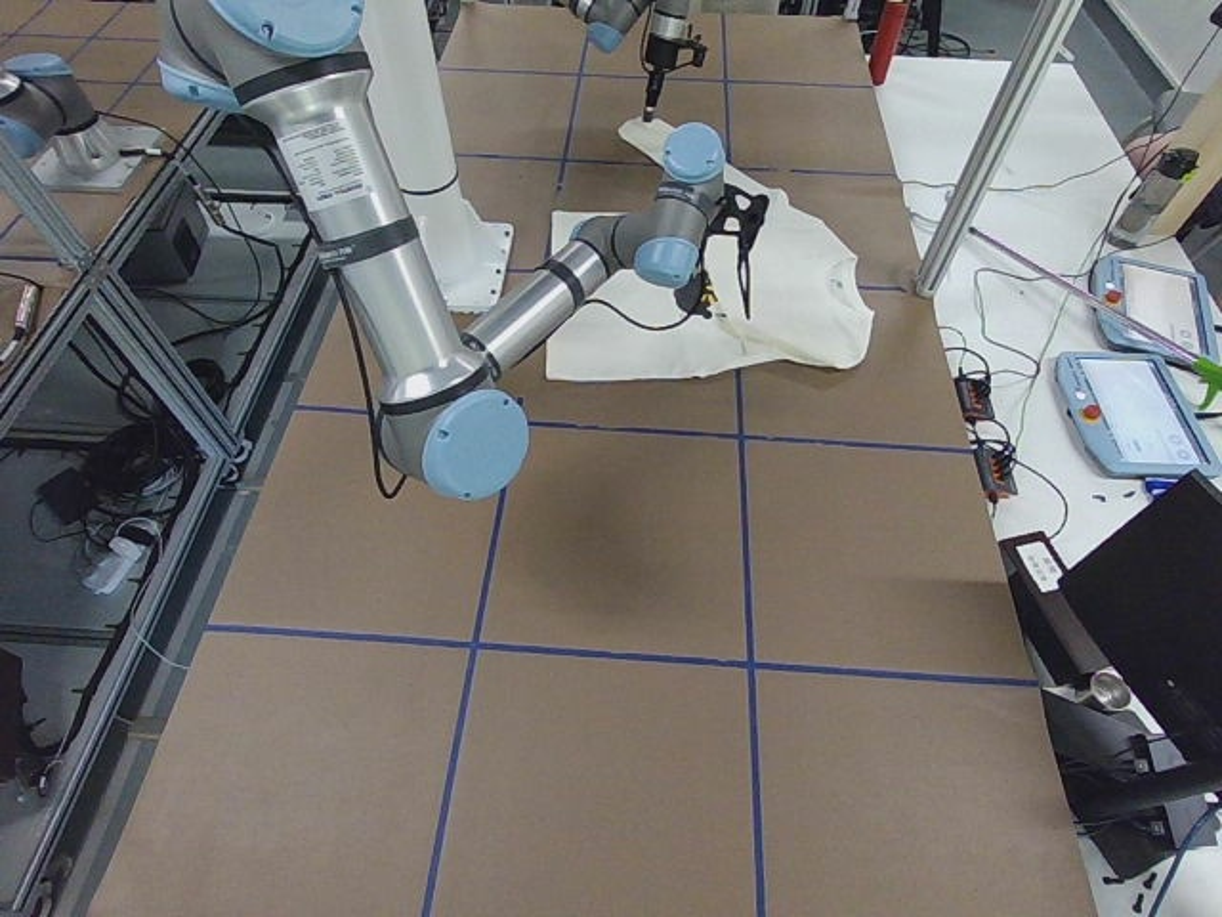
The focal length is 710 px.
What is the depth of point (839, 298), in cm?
143.4
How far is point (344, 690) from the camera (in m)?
0.984
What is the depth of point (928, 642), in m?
1.027
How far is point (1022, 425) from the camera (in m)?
1.373
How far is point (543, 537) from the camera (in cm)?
112.1
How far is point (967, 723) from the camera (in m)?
0.962
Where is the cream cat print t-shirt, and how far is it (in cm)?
(808, 302), 143.6 cm
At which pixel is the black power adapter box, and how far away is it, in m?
(168, 255), 2.426 m
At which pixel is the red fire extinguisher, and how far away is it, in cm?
(888, 33), 200.3 cm
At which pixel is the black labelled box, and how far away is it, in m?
(1064, 642), 1.073 m
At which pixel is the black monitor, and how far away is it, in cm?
(1146, 602), 87.7 cm
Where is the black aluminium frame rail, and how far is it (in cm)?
(273, 300), 244.5 cm
